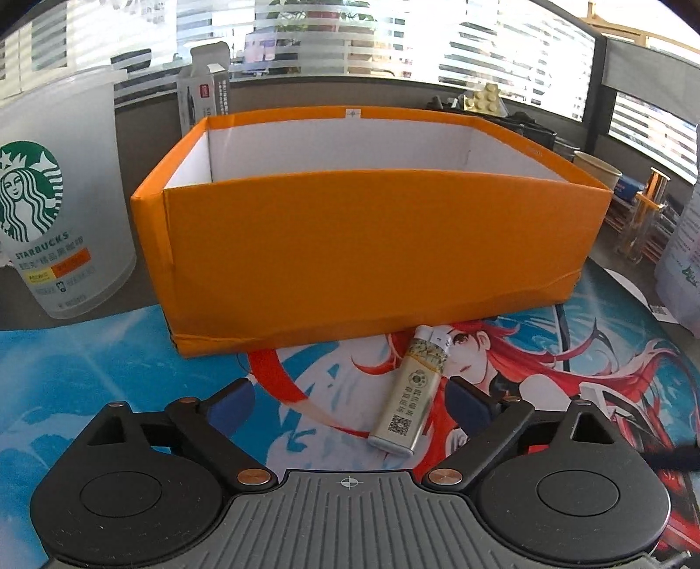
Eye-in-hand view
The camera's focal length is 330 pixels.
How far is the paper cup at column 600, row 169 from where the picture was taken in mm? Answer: The paper cup at column 600, row 169 appears at a camera distance of 297 mm.
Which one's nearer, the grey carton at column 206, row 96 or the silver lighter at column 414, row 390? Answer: Between the grey carton at column 206, row 96 and the silver lighter at column 414, row 390, the one that comes first in depth is the silver lighter.
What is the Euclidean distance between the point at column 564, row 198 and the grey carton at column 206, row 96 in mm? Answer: The grey carton at column 206, row 96 lies at a distance from the point at column 564, row 198 of about 339 mm.
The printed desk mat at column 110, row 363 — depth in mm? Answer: In camera coordinates, the printed desk mat at column 110, row 363 has a depth of 165 mm.
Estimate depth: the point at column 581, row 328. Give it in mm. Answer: The z-distance from the camera to the point at column 581, row 328 is 209 mm.
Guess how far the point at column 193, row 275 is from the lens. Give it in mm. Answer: From where the picture was taken, the point at column 193, row 275 is about 138 mm away.
